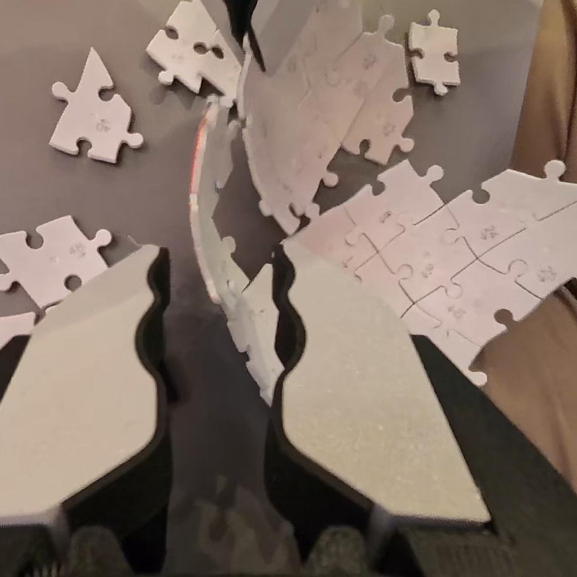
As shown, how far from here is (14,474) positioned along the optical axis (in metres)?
0.062

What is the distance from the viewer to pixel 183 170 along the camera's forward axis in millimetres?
175

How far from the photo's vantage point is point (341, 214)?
7.24 inches

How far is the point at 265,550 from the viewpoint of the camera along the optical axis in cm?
16.2

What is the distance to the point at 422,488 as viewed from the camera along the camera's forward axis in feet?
0.226

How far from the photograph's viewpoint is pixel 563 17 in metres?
0.334

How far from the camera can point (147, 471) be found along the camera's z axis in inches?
2.65
